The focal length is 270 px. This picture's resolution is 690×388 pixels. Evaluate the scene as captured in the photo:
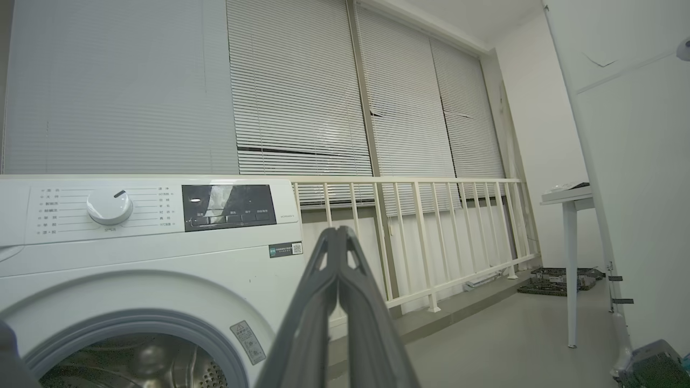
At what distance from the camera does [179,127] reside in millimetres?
1223

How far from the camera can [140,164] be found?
1.115 metres

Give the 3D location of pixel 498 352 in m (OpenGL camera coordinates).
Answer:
(0.768, -0.818, -1.293)

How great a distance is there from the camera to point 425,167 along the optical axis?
2106 mm

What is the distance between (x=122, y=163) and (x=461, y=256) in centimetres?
212.3

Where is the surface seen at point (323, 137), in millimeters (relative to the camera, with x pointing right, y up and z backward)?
(-129, 314, -1633)

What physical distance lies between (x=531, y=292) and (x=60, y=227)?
2646 mm

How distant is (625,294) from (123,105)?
2135mm

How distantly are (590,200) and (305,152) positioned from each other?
1.342 m

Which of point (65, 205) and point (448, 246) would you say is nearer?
point (65, 205)

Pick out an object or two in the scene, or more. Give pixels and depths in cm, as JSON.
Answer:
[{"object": "white railing", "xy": [431, 237], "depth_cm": 185.9}, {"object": "table", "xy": [566, 199], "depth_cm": 103.0}]

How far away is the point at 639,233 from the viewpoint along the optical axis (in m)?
0.867

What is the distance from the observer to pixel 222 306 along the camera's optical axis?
1.439 ft

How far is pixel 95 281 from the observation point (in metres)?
0.352

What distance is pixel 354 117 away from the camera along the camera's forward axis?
180.6cm

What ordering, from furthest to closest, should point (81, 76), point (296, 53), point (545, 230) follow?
point (545, 230)
point (296, 53)
point (81, 76)

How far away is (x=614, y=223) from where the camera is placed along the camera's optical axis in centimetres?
92.8

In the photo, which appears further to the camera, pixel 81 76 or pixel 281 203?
pixel 81 76
